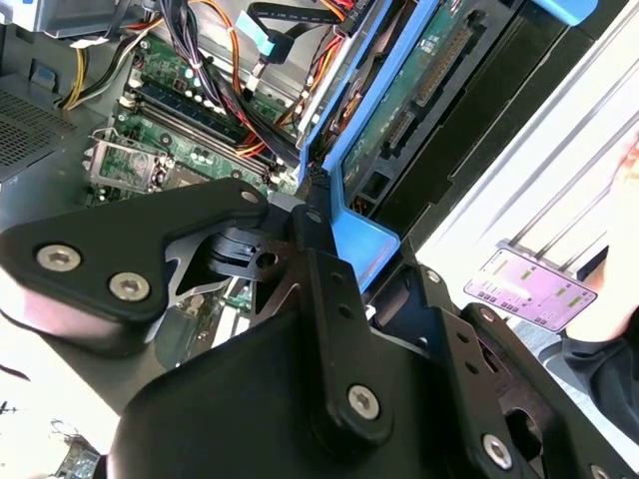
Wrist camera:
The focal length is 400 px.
Depth to the surface at (x=41, y=155), please. Report lengths in m. Just the number.
0.298

Find the distance between the surface at (x=294, y=336) and the camera. Report lengths in m. Just the number.
0.077

The surface at (x=41, y=155) is how far from the surface at (x=633, y=295)? Report lengths in m. Just the number.
0.666

How much distance separates the camera from the surface at (x=633, y=295)? Report lengths in m. Just the number.
0.506

camera to the surface at (x=598, y=173) longer than camera to the surface at (x=628, y=396)?
no

What is the depth value of the surface at (x=108, y=146)? Report lengths in m. Just the number.
0.378

what is distance of the surface at (x=447, y=382) to the camera
Report lengths in m. Just the number.
0.078

